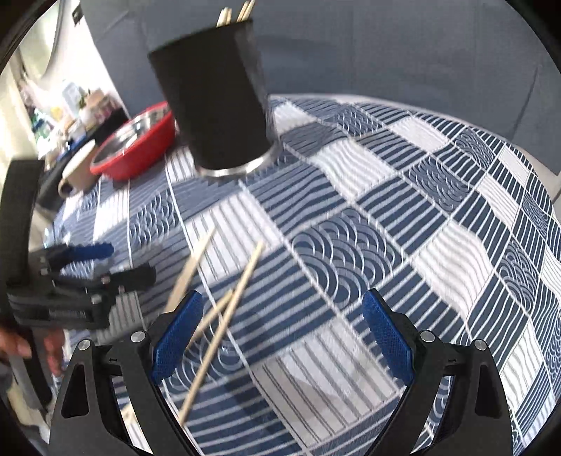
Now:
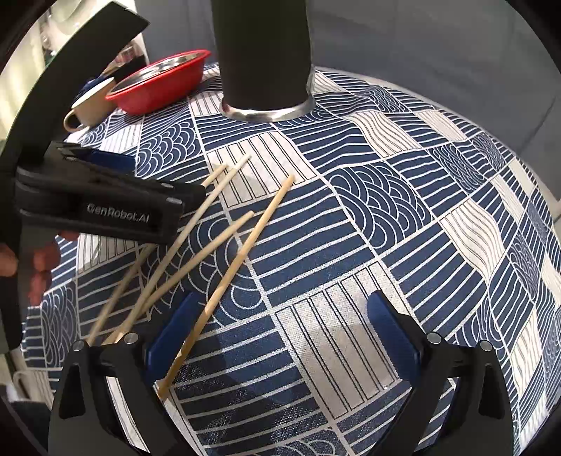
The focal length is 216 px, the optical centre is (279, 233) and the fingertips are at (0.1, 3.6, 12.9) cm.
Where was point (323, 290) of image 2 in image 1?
[290, 351]
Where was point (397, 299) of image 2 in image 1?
[359, 351]
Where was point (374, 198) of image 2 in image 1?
[339, 252]
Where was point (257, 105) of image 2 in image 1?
[225, 164]
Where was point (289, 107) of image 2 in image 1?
[255, 159]
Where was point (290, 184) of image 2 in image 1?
[258, 254]
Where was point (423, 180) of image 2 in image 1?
[395, 215]
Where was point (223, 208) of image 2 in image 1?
[204, 284]
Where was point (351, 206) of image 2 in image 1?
[315, 267]
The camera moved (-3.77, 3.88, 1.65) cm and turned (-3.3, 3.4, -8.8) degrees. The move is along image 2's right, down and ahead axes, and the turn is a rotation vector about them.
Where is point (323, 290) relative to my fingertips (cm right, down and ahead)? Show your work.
Same point in image 1: (290, 351)
Lens distortion: noticeable, but triangulation still works here
Without the rotation = (290, 351) rotated by (3.3, -3.4, 8.8) degrees = (260, 335)
Shift in x = 260 - 323 = -63 px
Pixels from centre = 260 - 279 = -19 px
Depth = (focal length * move right - pixels from centre * move ahead) / shift = (216 * (-3.77) - (-19) * 1.65) / (-63) = (-814.32 - (-31.35)) / (-63) = -782.97 / (-63) = 12.4 cm
Right of the camera = (x - centre x) * depth / focal length = (323 - 279) * 12.4 / 216 = 2.5 cm
Down from the camera = (y - centre y) * depth / focal length = (290 - 233) * 12.4 / 216 = 3.3 cm
Offset = (right, down, depth) - fingertips = (2.5, 3.3, 12.4) - (0.1, 3.6, 12.9) = (2.4, -0.3, -0.5) cm
Between the fingers? maybe
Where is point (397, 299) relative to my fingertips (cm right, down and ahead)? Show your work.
Same point in image 1: (359, 351)
Lens distortion: too large to triangulate
Estimated depth ≈ 11.3 cm
Right of the camera ≈ 7.1 cm
Down from the camera ≈ 4.0 cm
Offset = (right, down, depth) - fingertips = (7.1, 4.0, 11.3) - (0.1, 3.6, 12.9) = (7.0, 0.4, -1.6) cm
Between the fingers? no
